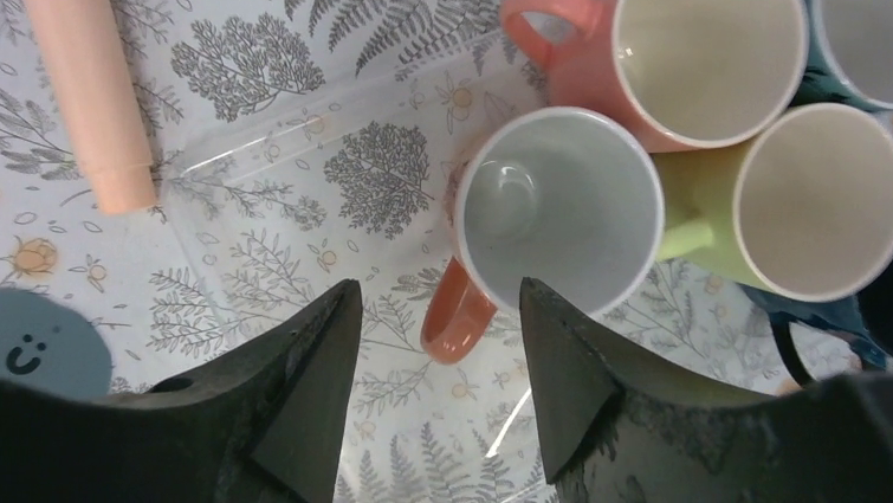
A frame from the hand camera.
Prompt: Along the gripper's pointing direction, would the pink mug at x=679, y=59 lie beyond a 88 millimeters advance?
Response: Yes

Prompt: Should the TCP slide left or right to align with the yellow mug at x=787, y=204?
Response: Right

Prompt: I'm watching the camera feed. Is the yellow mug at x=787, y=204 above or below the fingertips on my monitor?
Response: Above

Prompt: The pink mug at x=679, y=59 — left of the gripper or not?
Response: No

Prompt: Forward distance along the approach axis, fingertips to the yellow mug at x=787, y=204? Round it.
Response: 0.08 meters

